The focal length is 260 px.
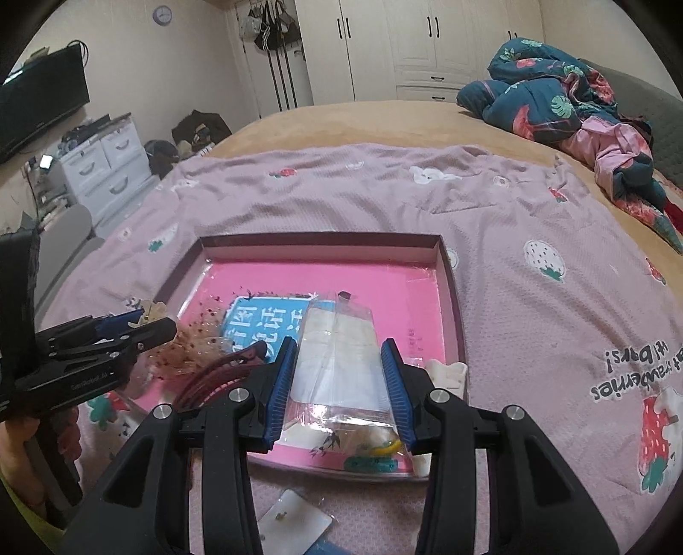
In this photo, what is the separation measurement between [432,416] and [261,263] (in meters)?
0.284

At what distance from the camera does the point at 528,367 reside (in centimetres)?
17.3

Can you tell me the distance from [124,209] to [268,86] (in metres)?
2.432

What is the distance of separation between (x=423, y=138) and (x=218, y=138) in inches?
71.53

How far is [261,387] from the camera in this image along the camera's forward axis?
8.1 cm

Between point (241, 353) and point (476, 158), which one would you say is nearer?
point (241, 353)

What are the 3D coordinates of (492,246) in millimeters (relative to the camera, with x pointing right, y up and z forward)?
(184, 42, 273)

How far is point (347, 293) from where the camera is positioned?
0.875ft

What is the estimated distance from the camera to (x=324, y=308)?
0.150m

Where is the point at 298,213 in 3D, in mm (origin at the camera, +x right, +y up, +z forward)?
(-58, 98, 367)

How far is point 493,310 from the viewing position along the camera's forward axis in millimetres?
218

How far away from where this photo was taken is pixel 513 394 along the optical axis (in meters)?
0.163

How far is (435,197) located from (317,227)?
18.2 centimetres

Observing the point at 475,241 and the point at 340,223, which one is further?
the point at 340,223

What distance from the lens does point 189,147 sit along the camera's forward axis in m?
1.445

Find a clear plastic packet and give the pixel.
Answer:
(337, 346)

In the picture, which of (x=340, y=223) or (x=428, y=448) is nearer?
(x=428, y=448)

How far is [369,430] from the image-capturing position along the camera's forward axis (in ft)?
0.552
